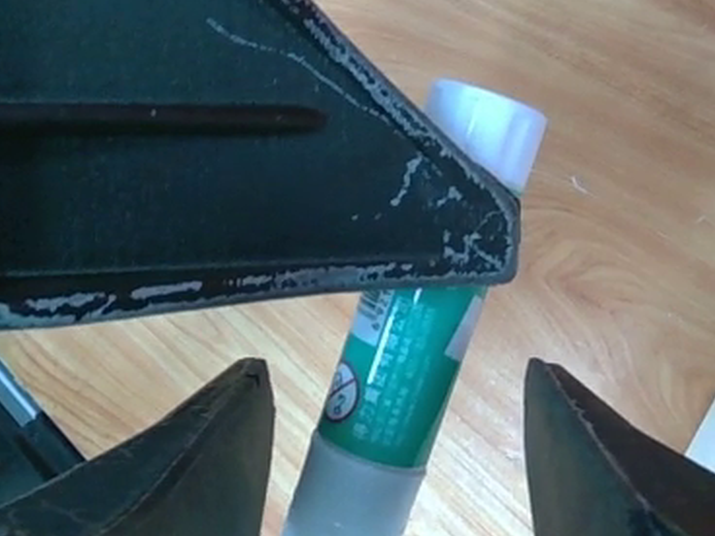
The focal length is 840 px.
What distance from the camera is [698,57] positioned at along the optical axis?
9.43 inches

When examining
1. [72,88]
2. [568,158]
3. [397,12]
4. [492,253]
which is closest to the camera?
[72,88]

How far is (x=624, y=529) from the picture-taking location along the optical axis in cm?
7.6

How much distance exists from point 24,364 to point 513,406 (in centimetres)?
22.7

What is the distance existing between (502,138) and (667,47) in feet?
0.481

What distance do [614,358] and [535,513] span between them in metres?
0.128

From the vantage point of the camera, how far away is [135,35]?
10.4 cm

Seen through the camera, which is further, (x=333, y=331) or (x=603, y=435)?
(x=333, y=331)

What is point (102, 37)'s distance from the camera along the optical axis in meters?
0.102

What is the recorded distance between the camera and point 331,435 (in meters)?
0.129

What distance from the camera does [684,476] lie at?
0.090m

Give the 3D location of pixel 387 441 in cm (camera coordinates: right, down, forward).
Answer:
(0.5, 2.7, 12.6)

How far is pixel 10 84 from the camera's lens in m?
0.100

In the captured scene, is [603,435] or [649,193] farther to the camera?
[649,193]

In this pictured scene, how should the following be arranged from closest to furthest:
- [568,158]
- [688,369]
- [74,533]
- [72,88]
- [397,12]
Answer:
1. [74,533]
2. [72,88]
3. [688,369]
4. [568,158]
5. [397,12]

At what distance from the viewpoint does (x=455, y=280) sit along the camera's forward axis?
0.123 metres

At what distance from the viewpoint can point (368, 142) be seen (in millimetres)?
116

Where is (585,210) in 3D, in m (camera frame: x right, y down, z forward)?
(0.070, -0.017, 0.252)

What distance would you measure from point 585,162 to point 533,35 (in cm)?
4.6

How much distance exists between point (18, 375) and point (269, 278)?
299 mm

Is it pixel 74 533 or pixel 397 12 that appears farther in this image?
pixel 397 12

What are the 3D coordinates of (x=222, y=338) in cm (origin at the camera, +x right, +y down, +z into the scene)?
(-5.0, 2.7, 31.8)
